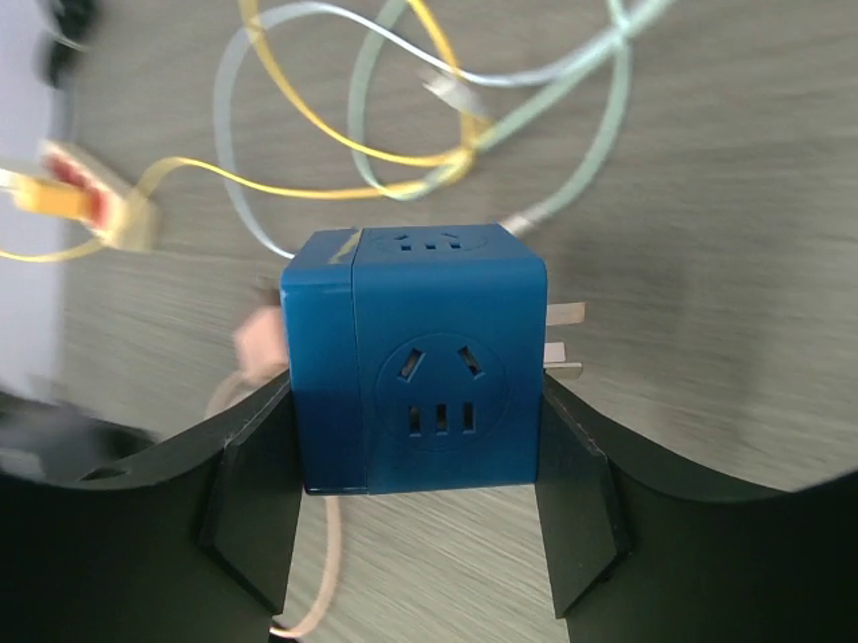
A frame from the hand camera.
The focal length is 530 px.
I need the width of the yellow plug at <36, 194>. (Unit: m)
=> 0.030 m.
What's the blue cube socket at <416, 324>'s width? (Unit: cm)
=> 5.7 cm.
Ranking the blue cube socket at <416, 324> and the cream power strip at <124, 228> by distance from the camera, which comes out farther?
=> The cream power strip.
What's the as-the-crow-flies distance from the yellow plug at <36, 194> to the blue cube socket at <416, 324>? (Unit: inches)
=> 19.2 in.
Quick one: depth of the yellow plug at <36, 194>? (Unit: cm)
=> 44.9 cm.
